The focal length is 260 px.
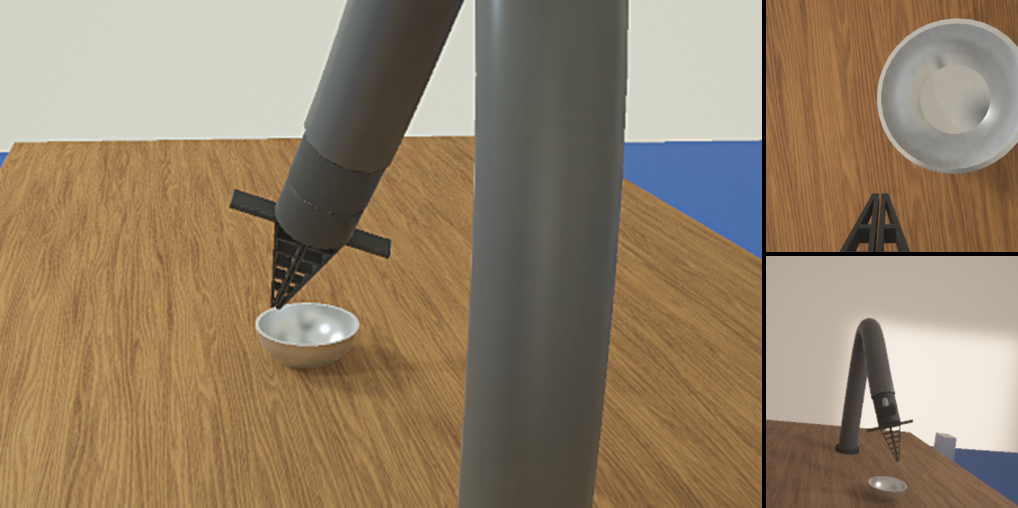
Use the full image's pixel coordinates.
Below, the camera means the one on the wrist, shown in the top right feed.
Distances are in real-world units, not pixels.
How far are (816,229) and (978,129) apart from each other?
168mm

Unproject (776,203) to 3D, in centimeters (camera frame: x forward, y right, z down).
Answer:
(25.4, -11.0, 7.4)

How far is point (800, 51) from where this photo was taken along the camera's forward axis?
237 mm

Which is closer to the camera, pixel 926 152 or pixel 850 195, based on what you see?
pixel 926 152

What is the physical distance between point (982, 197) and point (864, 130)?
0.106m

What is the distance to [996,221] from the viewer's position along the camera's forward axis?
0.188m

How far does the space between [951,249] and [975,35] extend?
6.12 inches

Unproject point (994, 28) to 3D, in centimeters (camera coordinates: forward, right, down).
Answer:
(15.0, 5.9, -5.6)

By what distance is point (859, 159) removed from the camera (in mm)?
223

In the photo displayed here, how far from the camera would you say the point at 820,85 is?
232 mm

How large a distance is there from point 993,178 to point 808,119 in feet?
0.533

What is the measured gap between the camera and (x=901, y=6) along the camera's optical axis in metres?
0.204

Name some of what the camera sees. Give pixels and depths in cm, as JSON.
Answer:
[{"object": "bowl", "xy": [955, 96], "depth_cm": 19.0}]

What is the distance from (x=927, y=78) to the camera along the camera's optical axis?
0.196 meters

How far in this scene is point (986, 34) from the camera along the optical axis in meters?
0.158

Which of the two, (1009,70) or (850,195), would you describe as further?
(850,195)

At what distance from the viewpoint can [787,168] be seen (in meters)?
0.248

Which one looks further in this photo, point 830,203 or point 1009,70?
point 830,203
